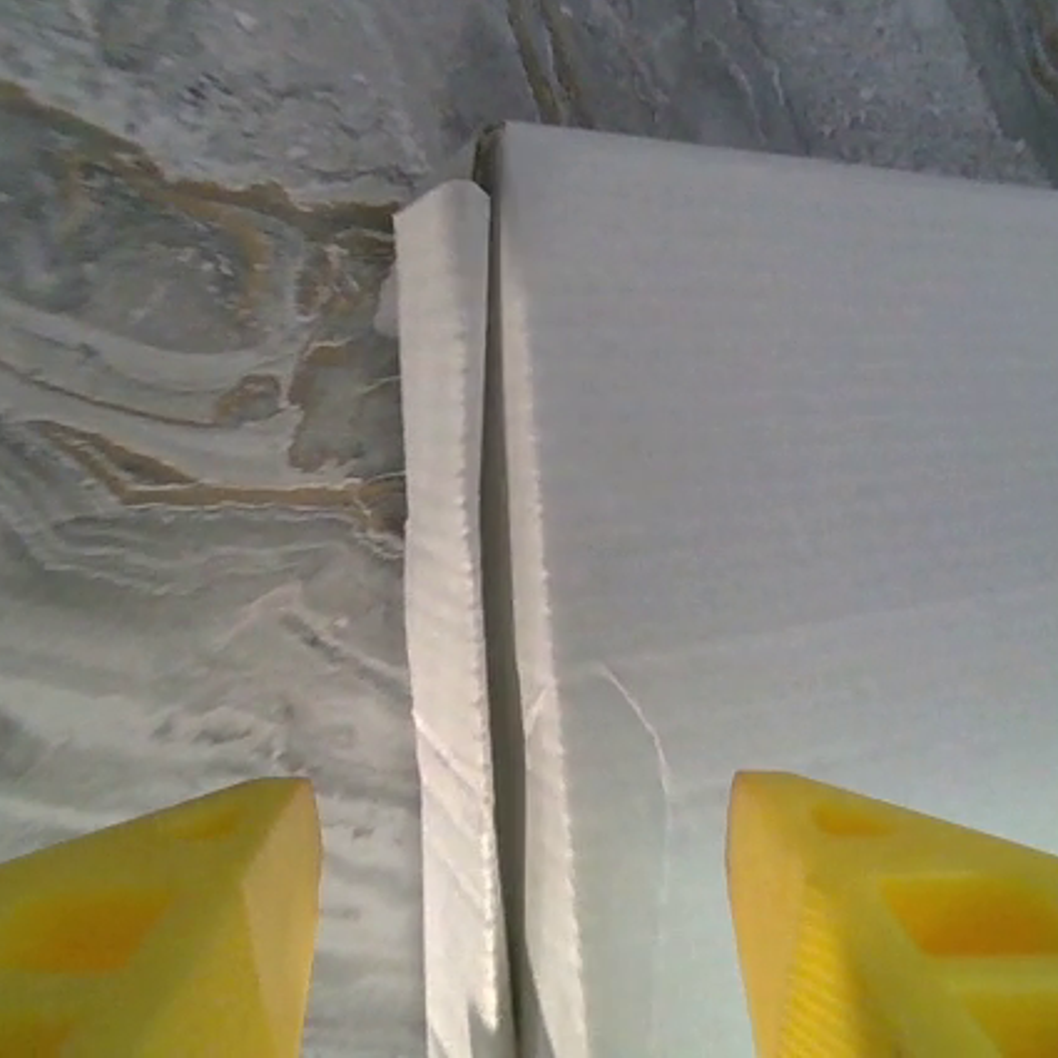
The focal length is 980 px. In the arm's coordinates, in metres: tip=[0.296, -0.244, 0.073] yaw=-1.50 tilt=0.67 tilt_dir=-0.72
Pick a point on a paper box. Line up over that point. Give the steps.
Paper box: pixel (894, 484)
Spot straight below the gripper: (324, 702)
Offset right in the picture ≈ 0.081 m
Offset up in the picture ≈ 0.031 m
Picture right, in the arm's axes = (cos(yaw), sin(yaw)) = (cos(-1.50), sin(-1.50)) = (0.071, -0.997)
Picture up, in the arm's axes = (-sin(yaw), cos(yaw)) = (0.997, 0.071)
Move = offset right * picture right + offset up * picture up = 0.081 * (0.071, -0.997) + 0.031 * (0.997, 0.071) = (0.037, -0.079) m
Target = tip + move = (0.296, -0.244) + (0.037, -0.079) = (0.333, -0.323) m
Length of the move = sqrt(0.037^2 + (-0.079)^2) = 0.087 m
Already lined up (within 0.02 m)? 0.087 >= 0.02, so no
